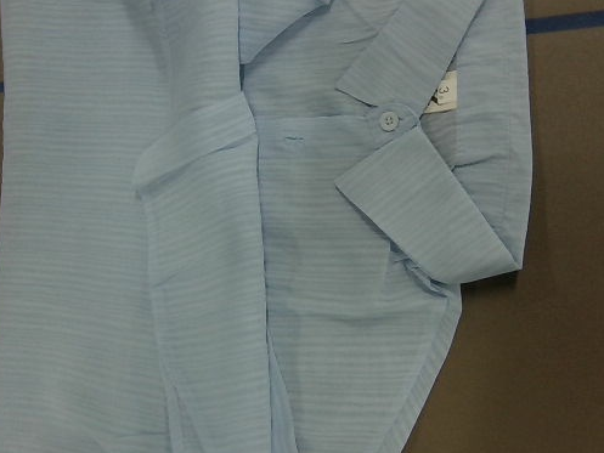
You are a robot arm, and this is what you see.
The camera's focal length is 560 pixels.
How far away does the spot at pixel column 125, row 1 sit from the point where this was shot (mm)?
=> 458 millimetres.
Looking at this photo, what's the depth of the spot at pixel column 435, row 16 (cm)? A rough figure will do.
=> 35 centimetres.
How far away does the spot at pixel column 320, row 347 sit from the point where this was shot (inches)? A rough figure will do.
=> 14 inches.
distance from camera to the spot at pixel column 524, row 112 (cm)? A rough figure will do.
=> 33 centimetres.
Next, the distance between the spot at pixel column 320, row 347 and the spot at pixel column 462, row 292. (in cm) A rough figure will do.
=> 9 centimetres.
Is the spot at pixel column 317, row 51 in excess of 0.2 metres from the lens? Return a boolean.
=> True
